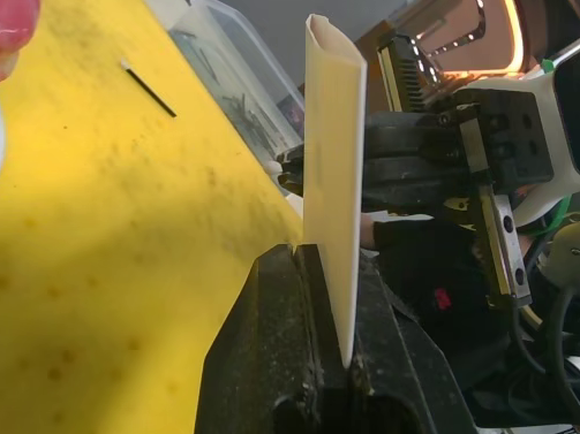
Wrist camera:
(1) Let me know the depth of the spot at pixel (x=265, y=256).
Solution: Its depth is about 83 mm.
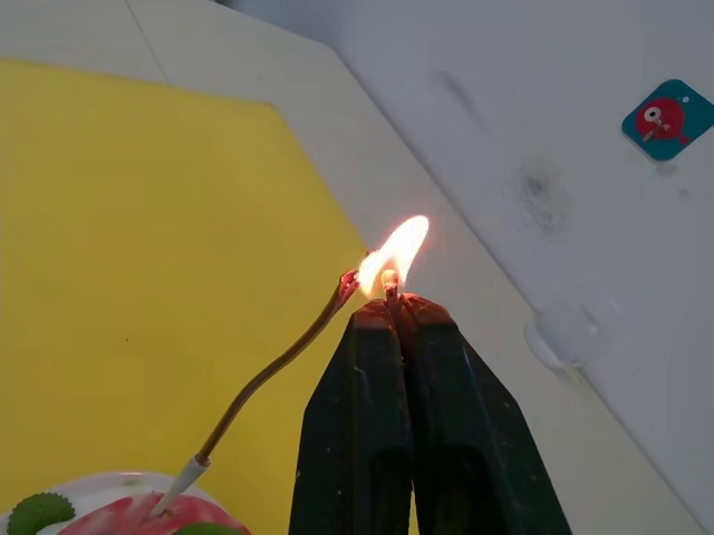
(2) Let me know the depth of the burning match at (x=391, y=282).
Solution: Its depth is about 104 mm.
